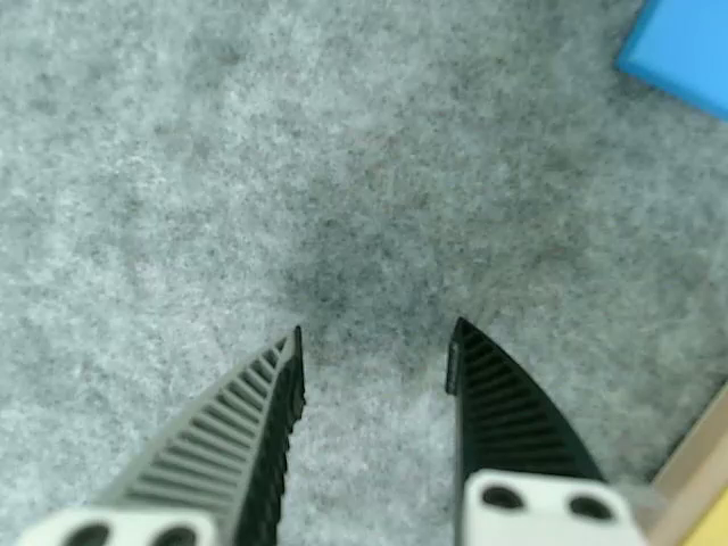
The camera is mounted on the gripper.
The real-world distance between the surface at (245, 74) and the surface at (248, 245) is approximately 3.6 cm.
Judging by eye, the surface at (294, 140) is 11.2 cm from the camera.
The range from the camera to the surface at (245, 74) is 10.8 cm.
